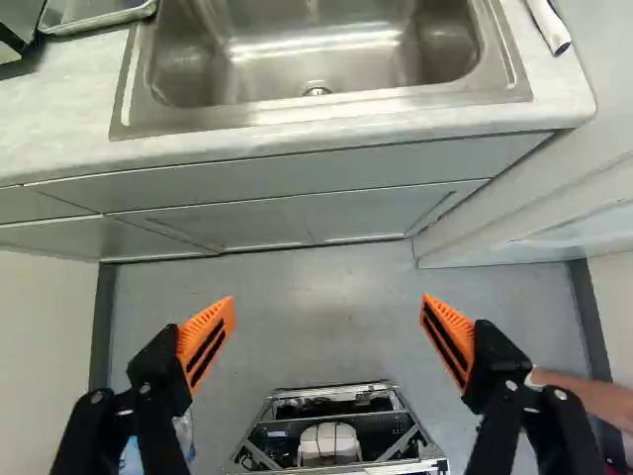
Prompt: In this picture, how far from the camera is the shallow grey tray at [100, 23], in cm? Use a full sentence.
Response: The shallow grey tray at [100, 23] has a depth from the camera of 38.6 cm.

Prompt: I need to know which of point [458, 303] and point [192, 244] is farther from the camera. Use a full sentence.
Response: Of the pair point [458, 303] and point [192, 244], the one farther out is point [458, 303].

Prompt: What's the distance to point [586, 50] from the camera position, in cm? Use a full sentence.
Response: Point [586, 50] appears at a camera distance of 31.6 cm.

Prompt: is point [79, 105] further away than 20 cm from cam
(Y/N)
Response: Y.

